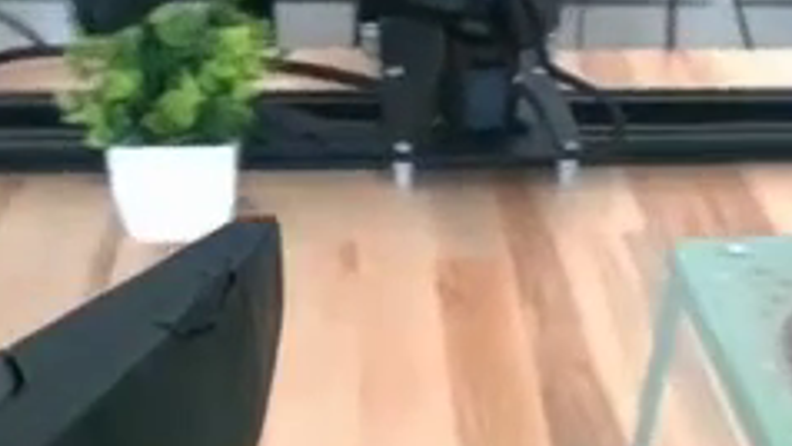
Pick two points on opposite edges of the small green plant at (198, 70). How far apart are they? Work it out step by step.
Actual size ≈ 10.8 cm
Edges: (79, 126), (270, 38)
Size in pixels = √((270 − 79)² + (126 − 38)²) = 210 px
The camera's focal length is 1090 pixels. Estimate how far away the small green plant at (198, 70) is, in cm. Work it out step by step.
Distance = focal length × actual size ÷ size in pixels = 1090 × 10.8 ÷ 210 = 56.1 cm
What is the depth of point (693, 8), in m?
3.125
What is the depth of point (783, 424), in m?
0.325
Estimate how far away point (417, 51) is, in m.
0.700
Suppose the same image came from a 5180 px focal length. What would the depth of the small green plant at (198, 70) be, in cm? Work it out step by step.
Distance = focal length × actual size ÷ size in pixels = 5180 × 10.8 ÷ 210 = 266.4 cm
